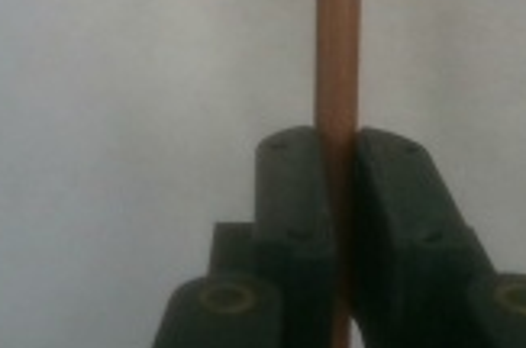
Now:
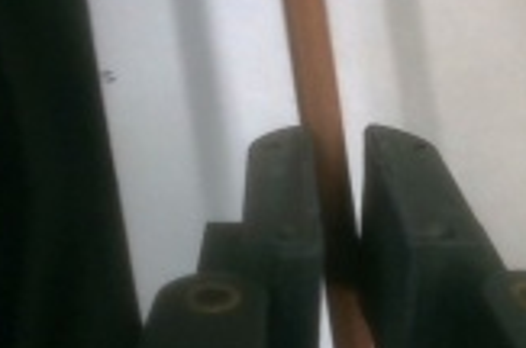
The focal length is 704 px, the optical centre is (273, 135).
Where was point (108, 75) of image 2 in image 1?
out of view
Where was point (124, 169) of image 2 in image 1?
out of view
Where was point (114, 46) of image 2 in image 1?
out of view
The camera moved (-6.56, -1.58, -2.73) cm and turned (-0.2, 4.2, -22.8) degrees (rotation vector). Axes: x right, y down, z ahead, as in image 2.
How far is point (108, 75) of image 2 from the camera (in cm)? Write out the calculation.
In image 1: out of view, so can't triangulate
Depth ≈ 16.2 cm
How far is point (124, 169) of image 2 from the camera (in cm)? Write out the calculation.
In image 1: out of view, so can't triangulate
Depth ≈ 16.2 cm
